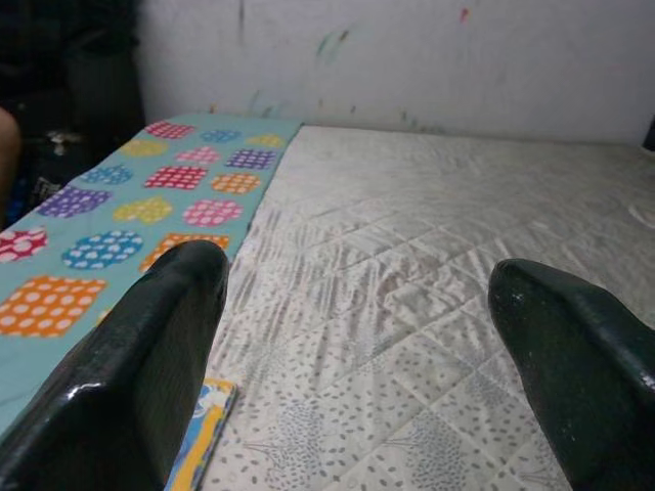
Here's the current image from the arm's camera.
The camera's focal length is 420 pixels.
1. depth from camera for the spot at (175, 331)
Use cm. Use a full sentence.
The spot at (175, 331) has a depth from the camera of 7.2 cm.
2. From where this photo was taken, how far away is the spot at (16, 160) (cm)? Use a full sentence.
From where the picture was taken, the spot at (16, 160) is about 109.9 cm away.
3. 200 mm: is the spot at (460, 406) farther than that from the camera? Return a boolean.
True
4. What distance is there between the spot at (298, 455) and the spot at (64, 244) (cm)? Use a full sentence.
The Euclidean distance from the spot at (298, 455) to the spot at (64, 244) measures 61.7 cm.
